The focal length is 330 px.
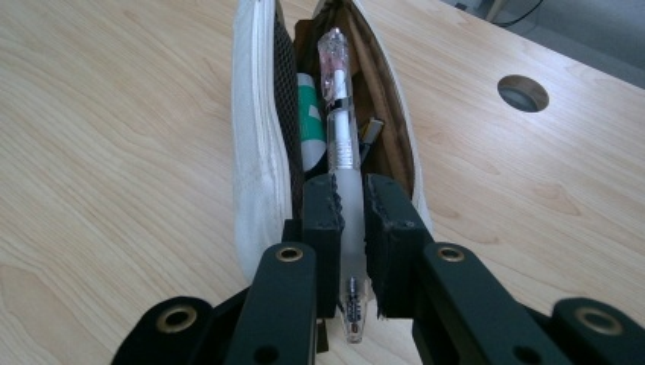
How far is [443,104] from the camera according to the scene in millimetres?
309

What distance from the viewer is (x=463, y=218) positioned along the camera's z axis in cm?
25.2

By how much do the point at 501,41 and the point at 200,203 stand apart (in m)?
0.352

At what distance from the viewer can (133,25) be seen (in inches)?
13.48

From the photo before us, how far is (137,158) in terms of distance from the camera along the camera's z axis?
264 millimetres

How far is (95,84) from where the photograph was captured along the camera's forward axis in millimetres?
300

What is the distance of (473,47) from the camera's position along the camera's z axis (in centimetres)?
35.1

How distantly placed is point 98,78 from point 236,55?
201 millimetres

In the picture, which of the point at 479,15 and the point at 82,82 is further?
the point at 479,15

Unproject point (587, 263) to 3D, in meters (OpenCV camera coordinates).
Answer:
(0.194, 0.060, 0.239)

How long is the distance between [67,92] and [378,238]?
0.334 metres

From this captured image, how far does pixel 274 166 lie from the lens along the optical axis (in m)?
0.135

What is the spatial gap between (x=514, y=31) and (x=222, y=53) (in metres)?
1.470

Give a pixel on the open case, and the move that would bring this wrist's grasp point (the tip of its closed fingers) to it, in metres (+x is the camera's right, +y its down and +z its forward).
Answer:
(259,137), offset (-0.036, -0.026, 0.032)

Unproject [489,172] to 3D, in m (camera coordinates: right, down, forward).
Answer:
(0.139, -0.008, 0.274)

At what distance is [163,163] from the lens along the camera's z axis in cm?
26.3

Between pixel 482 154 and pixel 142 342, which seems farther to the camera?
pixel 482 154

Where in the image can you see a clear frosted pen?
(344, 152)

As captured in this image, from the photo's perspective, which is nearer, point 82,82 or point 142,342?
point 142,342
